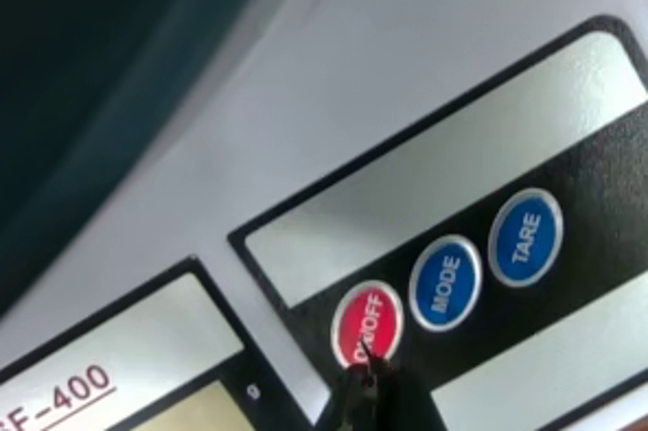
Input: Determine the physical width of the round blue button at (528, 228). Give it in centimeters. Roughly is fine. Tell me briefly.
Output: roughly 1 cm
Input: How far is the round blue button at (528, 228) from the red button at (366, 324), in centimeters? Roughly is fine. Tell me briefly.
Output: Just about 3 cm.
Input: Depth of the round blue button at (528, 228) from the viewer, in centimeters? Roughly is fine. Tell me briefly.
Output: Approximately 11 cm.
